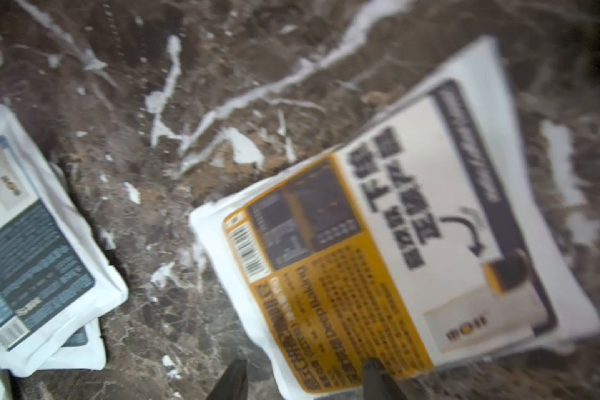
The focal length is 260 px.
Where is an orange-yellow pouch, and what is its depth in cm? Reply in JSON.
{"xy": [396, 235], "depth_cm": 9.8}
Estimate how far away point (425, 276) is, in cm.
9.8
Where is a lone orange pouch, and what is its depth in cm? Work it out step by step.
Location: (376, 255)
Edge pixels: (232, 302), (531, 189)
Size in pixels = sqrt((531 - 232)^2 + (302 - 189)^2) = 320 px
Real size: about 12.7 cm
Distance = focal length * real size / size in pixels = 260 * 12.7 / 320 = 10.3 cm
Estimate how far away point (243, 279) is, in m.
0.123
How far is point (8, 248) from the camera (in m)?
0.151
